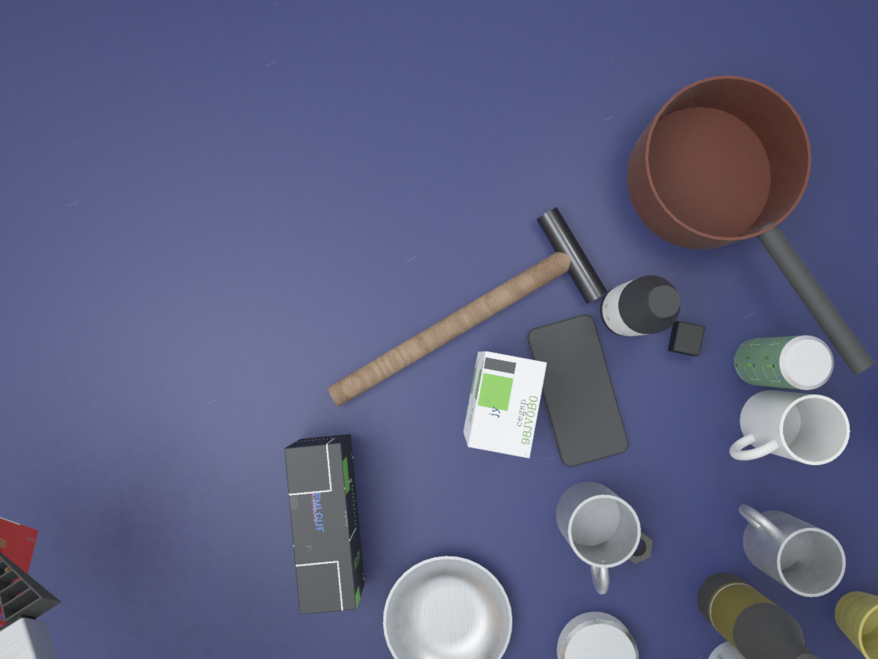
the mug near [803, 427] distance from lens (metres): 0.94
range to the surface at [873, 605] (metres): 0.87
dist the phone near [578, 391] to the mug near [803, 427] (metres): 0.25
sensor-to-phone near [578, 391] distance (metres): 0.94
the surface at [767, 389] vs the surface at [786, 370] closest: surface at [786, 370]
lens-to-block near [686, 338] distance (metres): 0.93
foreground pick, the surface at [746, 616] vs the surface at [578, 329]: surface at [746, 616]
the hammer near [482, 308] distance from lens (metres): 0.93
